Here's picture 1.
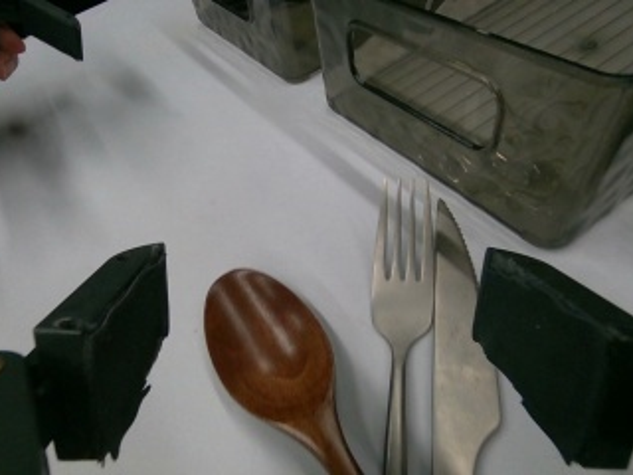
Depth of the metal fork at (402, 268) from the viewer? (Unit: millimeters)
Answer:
roughly 179mm
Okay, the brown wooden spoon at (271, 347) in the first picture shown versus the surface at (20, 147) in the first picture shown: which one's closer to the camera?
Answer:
the brown wooden spoon at (271, 347) in the first picture shown
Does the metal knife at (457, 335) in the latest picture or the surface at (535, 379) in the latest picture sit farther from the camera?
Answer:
the metal knife at (457, 335) in the latest picture
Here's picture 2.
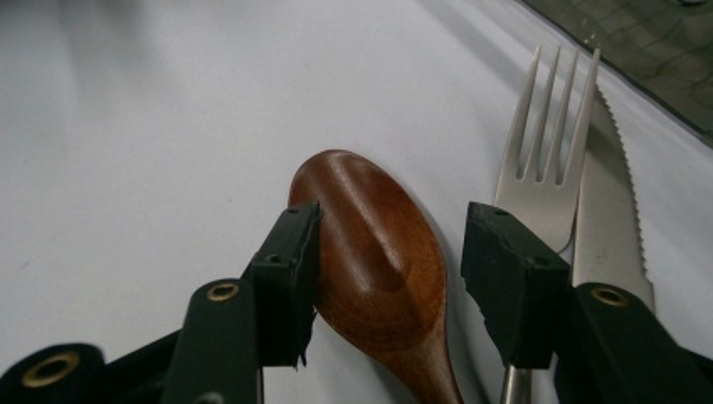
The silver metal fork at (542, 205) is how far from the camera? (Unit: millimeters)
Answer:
roughly 112mm
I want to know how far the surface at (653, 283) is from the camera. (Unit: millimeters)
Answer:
roughly 99mm
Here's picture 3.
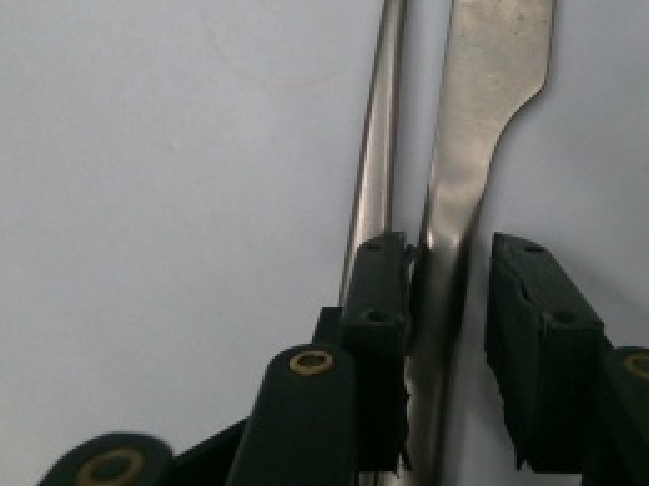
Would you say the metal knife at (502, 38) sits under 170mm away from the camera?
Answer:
yes
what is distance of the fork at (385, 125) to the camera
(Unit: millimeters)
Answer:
roughly 110mm
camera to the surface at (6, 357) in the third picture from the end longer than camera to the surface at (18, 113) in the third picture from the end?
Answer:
no
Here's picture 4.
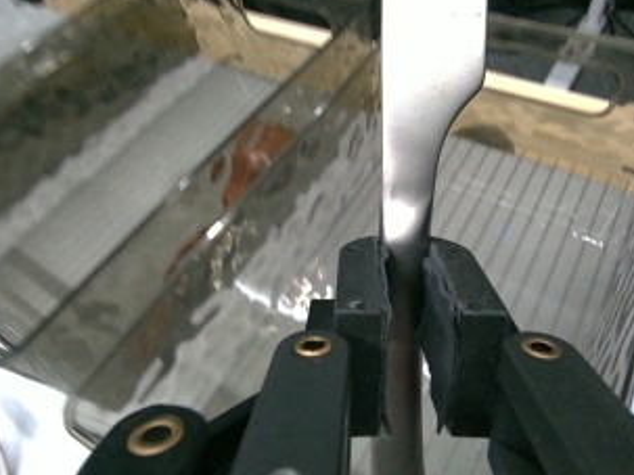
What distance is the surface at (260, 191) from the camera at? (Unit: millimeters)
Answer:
roughly 206mm
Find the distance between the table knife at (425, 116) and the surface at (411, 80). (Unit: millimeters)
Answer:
roughly 7mm
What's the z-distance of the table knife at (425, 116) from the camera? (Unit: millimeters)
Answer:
roughly 83mm
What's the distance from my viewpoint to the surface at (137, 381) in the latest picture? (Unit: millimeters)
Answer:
roughly 181mm
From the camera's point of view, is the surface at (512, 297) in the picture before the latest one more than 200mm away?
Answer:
no
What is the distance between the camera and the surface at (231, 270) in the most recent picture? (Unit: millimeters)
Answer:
roughly 208mm
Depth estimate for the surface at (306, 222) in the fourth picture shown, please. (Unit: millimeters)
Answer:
roughly 244mm
